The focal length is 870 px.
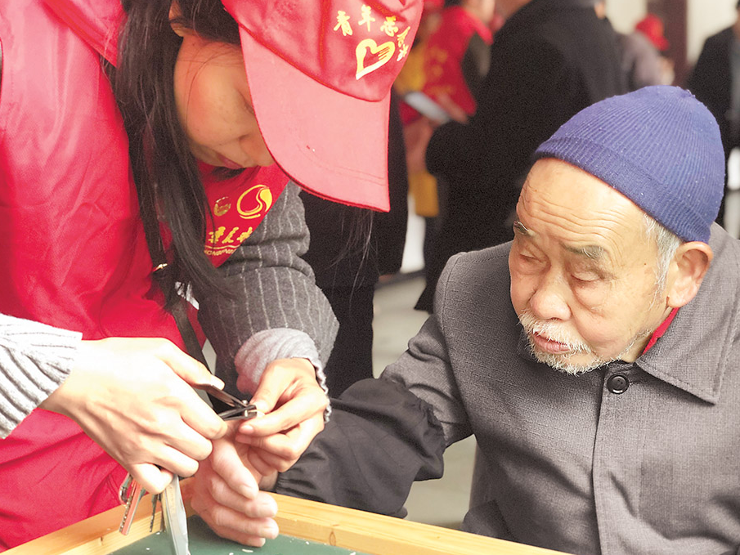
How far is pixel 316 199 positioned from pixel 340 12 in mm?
970

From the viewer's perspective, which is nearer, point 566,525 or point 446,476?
point 566,525

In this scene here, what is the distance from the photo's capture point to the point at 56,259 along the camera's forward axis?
1038 mm

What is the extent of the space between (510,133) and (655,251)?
3.67 ft

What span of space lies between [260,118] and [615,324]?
557 millimetres

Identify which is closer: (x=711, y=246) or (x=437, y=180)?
(x=711, y=246)

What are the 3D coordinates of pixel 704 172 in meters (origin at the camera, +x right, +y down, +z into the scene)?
(0.44, -0.14, 1.14)

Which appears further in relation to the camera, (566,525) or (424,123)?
(424,123)

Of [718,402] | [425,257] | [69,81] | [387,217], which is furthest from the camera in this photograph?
[425,257]

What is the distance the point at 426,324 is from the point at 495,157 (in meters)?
0.96

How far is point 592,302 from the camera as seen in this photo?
1148 mm

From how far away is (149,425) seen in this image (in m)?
0.85

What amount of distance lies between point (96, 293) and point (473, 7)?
7.69 feet

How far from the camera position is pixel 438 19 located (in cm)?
320

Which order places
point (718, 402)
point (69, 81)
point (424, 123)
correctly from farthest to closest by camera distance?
point (424, 123) > point (718, 402) > point (69, 81)

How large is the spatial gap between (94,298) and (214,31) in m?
0.38

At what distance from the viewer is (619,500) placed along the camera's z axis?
1211mm

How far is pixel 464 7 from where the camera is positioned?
10.3 ft

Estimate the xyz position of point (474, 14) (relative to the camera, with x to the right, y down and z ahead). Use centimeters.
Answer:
(37, -94, 311)

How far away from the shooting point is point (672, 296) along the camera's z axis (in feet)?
3.92

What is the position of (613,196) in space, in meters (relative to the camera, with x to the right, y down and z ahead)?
(0.31, -0.10, 1.11)

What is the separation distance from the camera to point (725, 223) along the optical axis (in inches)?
137

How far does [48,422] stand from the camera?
1.10m
